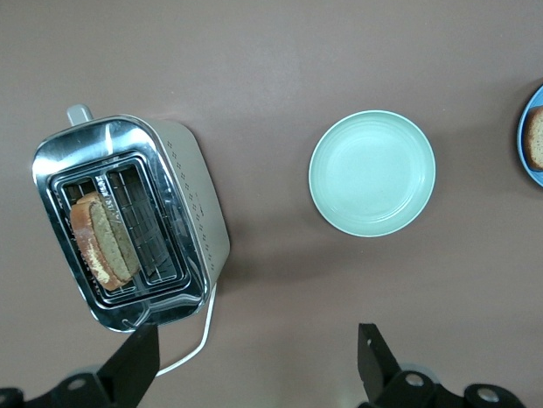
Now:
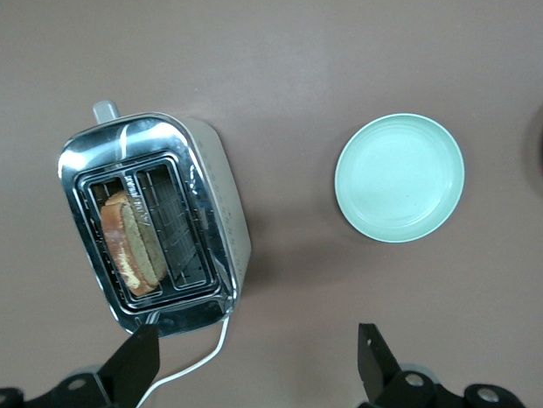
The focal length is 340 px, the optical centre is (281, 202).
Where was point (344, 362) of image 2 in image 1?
[326, 355]
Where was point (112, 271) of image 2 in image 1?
[87, 268]
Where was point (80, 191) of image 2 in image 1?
[53, 191]
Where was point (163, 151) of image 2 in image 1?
[131, 151]
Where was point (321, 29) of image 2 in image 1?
[291, 30]
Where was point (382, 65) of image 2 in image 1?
[352, 64]
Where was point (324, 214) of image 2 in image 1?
[301, 210]
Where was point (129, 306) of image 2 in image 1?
[105, 301]
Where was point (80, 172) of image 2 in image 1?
[53, 173]
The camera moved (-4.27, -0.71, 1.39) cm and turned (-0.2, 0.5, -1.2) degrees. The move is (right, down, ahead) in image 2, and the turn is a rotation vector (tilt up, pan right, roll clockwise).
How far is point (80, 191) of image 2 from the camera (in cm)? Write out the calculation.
Match in image 1: (53, 191)
Lens distortion: small
With the camera's turn undone = (53, 191) rotated by (0.2, -0.5, 1.2) degrees = (49, 185)
Parallax in x = 49 - 80 = -31 px
Pixels from centre = 49 - 281 = -232 px
Depth = (focal length * move right - pixels from centre * move ahead) / parallax = (340 * (-4.27) - (-232) * 1.39) / (-31) = (-1451.8 - (-322.48)) / (-31) = -1129.32 / (-31) = 36.4 cm
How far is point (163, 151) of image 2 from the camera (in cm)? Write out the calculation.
Match in image 1: (131, 151)
Lens distortion: small
With the camera's turn undone = (131, 151) rotated by (0.2, -0.5, 1.2) degrees = (128, 146)
Parallax in x = 128 - 163 = -35 px
Pixels from centre = 128 - 281 = -153 px
Depth = (focal length * move right - pixels from centre * move ahead) / parallax = (340 * (-4.27) - (-153) * 1.39) / (-35) = (-1451.8 - (-212.67)) / (-35) = -1239.13 / (-35) = 35.4 cm
